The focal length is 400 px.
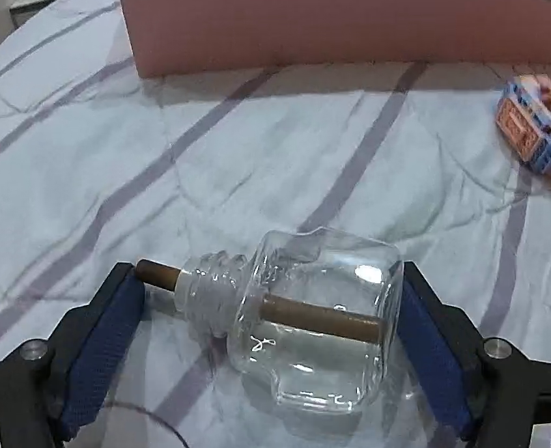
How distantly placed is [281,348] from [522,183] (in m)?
0.119

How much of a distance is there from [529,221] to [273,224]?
100 millimetres

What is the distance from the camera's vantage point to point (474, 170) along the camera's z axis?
0.148 m

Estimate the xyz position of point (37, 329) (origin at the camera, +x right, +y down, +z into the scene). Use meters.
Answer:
(-0.073, 0.035, 0.106)

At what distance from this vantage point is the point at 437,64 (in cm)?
18.9

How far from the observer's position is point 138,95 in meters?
0.168

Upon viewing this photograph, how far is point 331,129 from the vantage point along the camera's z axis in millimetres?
158

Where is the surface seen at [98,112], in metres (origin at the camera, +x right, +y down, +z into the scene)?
(-0.079, -0.047, 0.160)

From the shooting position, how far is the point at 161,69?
0.582ft

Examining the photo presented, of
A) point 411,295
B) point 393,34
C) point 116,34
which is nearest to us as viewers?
point 411,295

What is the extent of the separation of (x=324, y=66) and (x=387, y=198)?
0.271ft

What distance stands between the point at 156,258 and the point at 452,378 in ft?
0.302

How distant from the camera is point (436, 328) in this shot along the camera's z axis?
8.6cm

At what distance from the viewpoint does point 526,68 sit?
0.193 meters

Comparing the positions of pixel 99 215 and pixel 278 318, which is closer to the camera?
pixel 278 318

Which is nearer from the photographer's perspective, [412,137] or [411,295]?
[411,295]

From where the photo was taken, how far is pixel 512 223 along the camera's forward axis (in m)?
0.134
